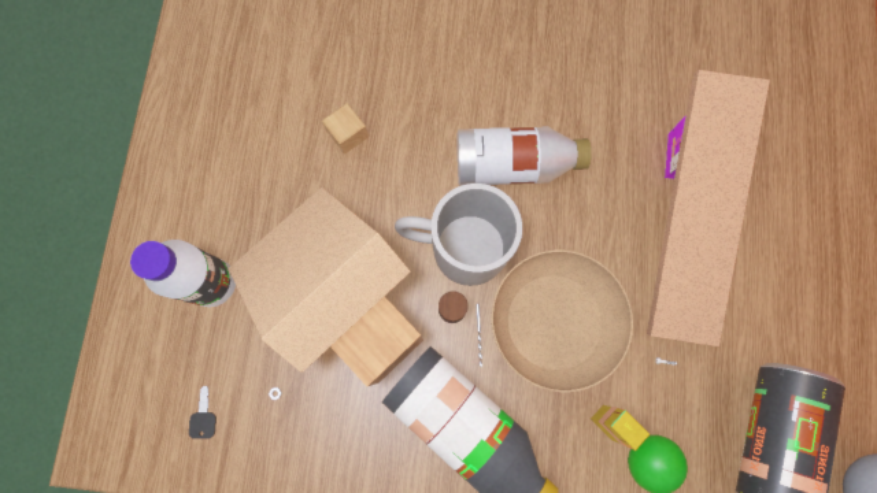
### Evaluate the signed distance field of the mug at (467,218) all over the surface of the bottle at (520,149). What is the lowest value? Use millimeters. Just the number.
22

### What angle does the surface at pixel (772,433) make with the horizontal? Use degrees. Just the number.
54

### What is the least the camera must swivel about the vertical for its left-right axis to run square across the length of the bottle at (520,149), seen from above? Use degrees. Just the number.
88

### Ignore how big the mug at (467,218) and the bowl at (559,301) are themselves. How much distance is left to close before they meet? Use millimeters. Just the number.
6

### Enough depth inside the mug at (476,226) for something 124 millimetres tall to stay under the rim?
No

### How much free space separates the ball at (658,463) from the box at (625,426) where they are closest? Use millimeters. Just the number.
10

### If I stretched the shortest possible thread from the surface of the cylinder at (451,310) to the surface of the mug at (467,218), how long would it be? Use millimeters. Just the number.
11

